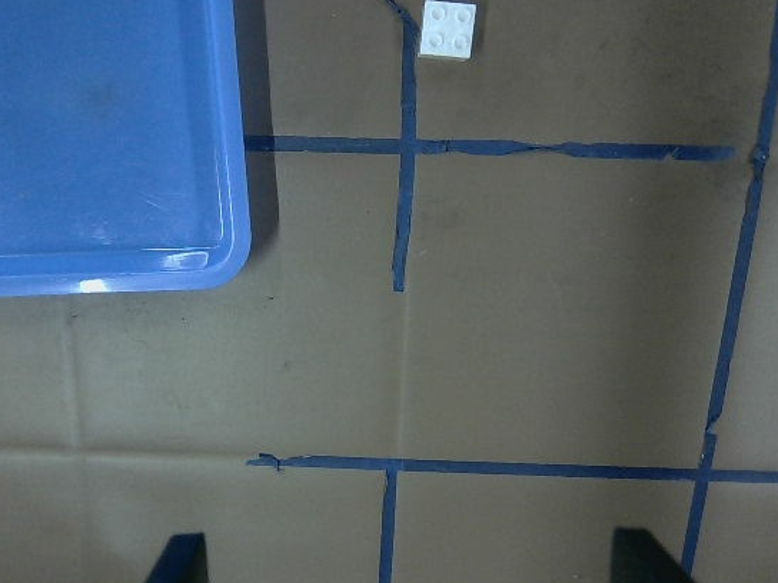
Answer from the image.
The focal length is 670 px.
Estimate the left/right move needed to align the gripper with the white block. Use a full sentence.
The lateral shift required before the jaws line up with the white block is 44mm to the right.
Estimate the left/right move needed to align the gripper with the blue tray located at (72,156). Use a full sentence.
The lateral shift required before the jaws line up with the blue tray is 211mm to the left.
How much higher or lower than the tool line is the blue tray, as seen by the wrist camera? Use a full sentence.
From the hand camera's perspective, the blue tray is offset from the gripper centerline by 128mm up.
Estimate how much forward motion is left before the fingertips draw even with the white block. Use a full sentence.
Moving straight along its axis, the tool tip reaches the level of the white block after 281mm.
In the image seen by the wrist camera, must the arm shift upward or downward to aim at the white block? Use a full sentence.
For pointing at the white block, the required shift in the wrist image is up.
